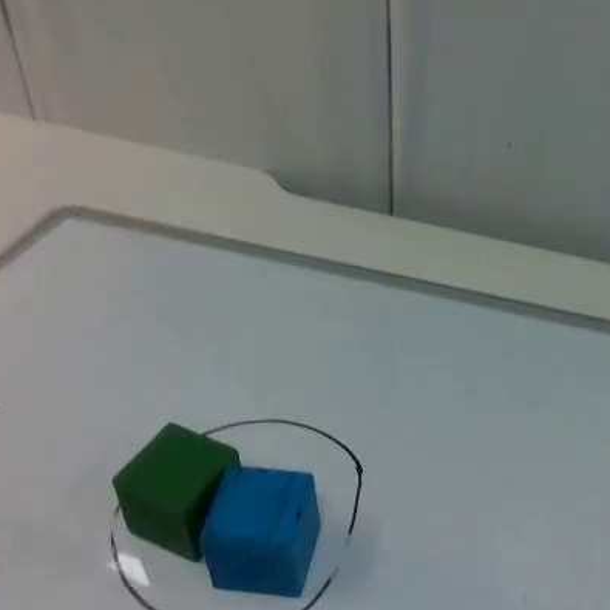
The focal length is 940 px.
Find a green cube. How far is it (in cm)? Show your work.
Position in the image: (169, 484)
Endpoints: (147, 540), (192, 431)
Apparent size = √((192 − 147)² + (540 − 431)²) = 118 px
Actual size ≈ 6.5 cm
Depth = focal length × actual size ÷ apparent size = 940 × 6.5 ÷ 118 = 51.8 cm
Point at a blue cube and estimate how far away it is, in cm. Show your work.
Position in the image: (261, 530)
Endpoints: (253, 592), (267, 469)
Apparent size = √((267 − 253)² + (592 − 469)²) = 124 px
Actual size ≈ 6.6 cm
Depth = focal length × actual size ÷ apparent size = 940 × 6.6 ÷ 124 = 50.0 cm
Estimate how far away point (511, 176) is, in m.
0.810
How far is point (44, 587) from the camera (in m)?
0.519
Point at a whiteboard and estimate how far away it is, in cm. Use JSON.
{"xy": [549, 454], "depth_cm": 59.8}
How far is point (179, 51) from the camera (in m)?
0.841
